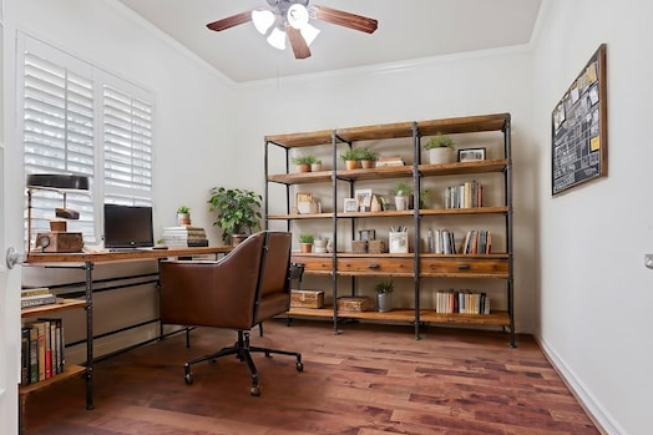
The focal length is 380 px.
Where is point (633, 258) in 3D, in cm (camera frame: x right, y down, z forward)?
(115, 15, 132)

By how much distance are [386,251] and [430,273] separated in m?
0.56

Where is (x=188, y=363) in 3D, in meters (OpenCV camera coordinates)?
(-0.80, 0.86, 2.24)

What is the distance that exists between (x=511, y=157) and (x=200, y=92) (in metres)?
3.01

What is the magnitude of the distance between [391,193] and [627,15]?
2395 millimetres

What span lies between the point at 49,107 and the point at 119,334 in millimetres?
1615

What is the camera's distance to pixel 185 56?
143 inches

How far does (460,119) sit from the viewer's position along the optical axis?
3119mm

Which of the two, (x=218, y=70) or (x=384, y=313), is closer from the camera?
(x=384, y=313)

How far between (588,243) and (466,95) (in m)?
2.15

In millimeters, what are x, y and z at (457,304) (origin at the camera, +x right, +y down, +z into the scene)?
(1143, 758, 3168)

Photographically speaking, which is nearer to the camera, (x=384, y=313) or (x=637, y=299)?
(x=637, y=299)

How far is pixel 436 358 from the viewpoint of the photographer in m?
2.56

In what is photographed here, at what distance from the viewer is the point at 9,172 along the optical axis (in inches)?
37.5

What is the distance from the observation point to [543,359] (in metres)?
2.49

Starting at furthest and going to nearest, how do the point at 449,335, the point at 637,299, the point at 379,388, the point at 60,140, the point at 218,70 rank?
the point at 218,70
the point at 449,335
the point at 60,140
the point at 379,388
the point at 637,299

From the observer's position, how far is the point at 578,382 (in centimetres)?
187

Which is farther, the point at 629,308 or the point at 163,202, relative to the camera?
the point at 163,202

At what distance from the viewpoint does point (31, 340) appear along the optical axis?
6.14ft

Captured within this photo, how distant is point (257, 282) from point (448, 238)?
71.5 inches

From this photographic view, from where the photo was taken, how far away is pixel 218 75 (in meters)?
4.10

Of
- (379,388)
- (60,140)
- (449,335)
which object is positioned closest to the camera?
(379,388)

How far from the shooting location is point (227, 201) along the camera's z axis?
385cm
